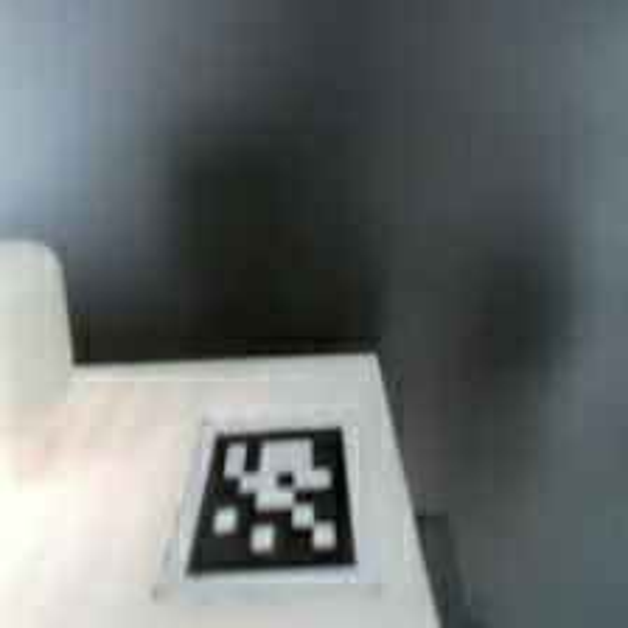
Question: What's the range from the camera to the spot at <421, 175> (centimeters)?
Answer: I'd estimate 9.1 cm.

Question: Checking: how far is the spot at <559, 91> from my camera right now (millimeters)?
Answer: 89 mm, roughly.

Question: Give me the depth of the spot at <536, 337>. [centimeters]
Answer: It's 9.8 cm away.

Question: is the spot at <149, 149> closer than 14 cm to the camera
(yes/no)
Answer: Yes.

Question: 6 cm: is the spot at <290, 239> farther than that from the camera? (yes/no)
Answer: Yes.

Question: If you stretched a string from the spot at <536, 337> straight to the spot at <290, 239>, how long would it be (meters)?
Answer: Close to 0.056 m.

